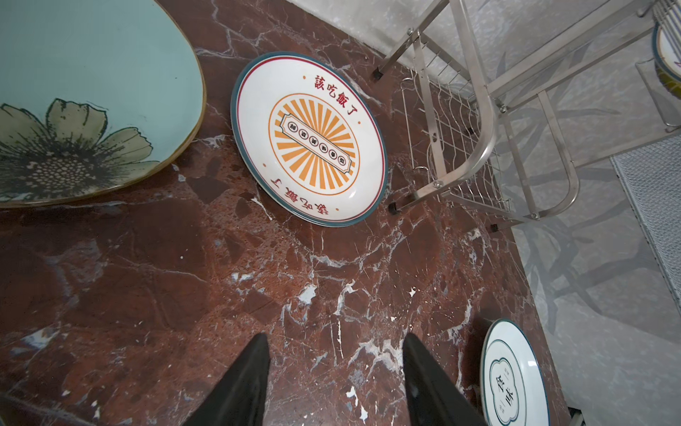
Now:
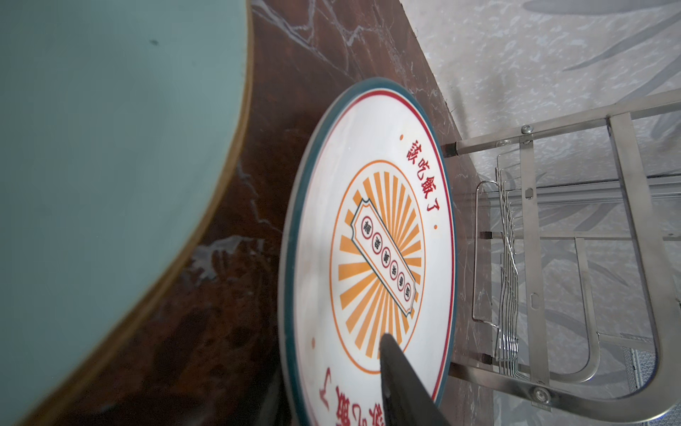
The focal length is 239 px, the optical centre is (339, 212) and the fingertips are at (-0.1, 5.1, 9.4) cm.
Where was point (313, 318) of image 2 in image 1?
[263, 158]
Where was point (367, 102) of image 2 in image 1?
[262, 67]
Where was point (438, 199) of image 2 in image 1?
[354, 105]
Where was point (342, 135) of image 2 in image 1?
[253, 87]
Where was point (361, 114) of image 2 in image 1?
[261, 74]
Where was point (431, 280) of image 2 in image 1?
[364, 154]
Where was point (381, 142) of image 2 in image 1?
[288, 84]
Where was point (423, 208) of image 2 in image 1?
[344, 113]
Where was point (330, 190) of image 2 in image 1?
[257, 111]
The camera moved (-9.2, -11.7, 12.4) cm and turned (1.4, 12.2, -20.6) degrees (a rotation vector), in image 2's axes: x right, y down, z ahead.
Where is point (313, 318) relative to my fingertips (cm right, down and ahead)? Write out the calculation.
Match in image 1: (263, 158)
Lens distortion: small
Corrected for the turn = (263, 158) rotated by (-1.4, -12.2, 20.6) degrees = (230, 125)
Parallax in y = 125 - 318 = -193 px
Pixels from centre = 125 - 212 = -87 px
Depth = (focal length × move down - pixels from centre × move ahead) / parallax = (239 × (-11.7) - (-87) × 12.4) / (-193) = (-2796.3 - (-1078.8)) / (-193) = -1717.5 / (-193) = 8.9 cm
Right of the camera ≈ -0.9 cm
Down from the camera ≈ 3.7 cm
From the fingertips = (right, down, depth) - fingertips = (-0.9, 3.7, 8.9) - (-0.1, 5.1, 9.4) = (-0.8, -1.4, -0.5) cm
Would closing now pinch that exact spot? maybe
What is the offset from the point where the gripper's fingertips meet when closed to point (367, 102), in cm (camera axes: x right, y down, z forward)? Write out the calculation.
Match in image 1: (262, 67)
Lens distortion: small, but non-square pixels can throw off triangulation
Estimated depth ≈ 11.8 cm
Right of the camera ≈ 1.4 cm
Down from the camera ≈ -5.1 cm
From the fingertips = (right, down, depth) - fingertips = (1.4, -5.1, 11.8) - (-0.1, 5.1, 9.4) = (1.5, -10.2, 2.4) cm
Would closing now pinch that exact spot? no
